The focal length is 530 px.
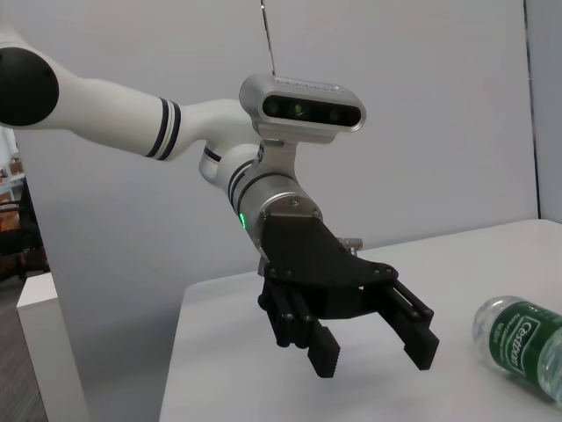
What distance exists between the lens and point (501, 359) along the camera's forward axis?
0.430 meters

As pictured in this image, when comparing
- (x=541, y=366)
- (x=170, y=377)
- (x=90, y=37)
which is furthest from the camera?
(x=90, y=37)

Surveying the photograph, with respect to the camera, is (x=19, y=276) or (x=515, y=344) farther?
(x=19, y=276)

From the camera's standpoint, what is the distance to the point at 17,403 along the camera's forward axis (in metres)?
2.138

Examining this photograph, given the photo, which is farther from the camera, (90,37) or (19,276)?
(19,276)

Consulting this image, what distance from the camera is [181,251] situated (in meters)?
0.841

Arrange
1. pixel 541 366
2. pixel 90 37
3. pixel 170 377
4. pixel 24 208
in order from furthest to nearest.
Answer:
pixel 24 208 > pixel 90 37 > pixel 170 377 > pixel 541 366

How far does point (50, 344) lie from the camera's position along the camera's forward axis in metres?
1.526

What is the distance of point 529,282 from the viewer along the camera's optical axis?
0.646 metres

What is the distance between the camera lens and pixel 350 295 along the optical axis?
14.31 inches

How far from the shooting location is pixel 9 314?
3.205 metres

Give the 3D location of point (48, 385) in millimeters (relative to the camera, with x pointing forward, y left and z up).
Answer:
(1546, 685, -498)

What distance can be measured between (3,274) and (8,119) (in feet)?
12.650

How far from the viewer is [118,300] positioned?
0.844 metres

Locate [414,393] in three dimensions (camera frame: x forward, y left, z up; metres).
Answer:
(0.452, -0.108, -0.153)

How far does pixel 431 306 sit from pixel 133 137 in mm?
379

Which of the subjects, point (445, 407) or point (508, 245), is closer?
point (445, 407)

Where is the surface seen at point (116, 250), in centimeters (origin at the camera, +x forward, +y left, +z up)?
(82.6, 26.4, -5.9)

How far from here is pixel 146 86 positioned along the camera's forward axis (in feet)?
2.568

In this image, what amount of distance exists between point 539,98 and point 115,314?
29.52 inches

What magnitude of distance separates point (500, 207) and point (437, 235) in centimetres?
11.4

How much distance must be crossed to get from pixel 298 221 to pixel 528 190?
609 mm

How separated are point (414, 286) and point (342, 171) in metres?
0.239
